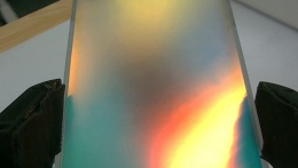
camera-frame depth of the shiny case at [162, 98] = 9 cm.
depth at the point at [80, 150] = 9 cm.
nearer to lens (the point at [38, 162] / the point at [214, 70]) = The point at [38, 162].
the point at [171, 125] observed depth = 9 cm.
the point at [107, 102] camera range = 9 cm.
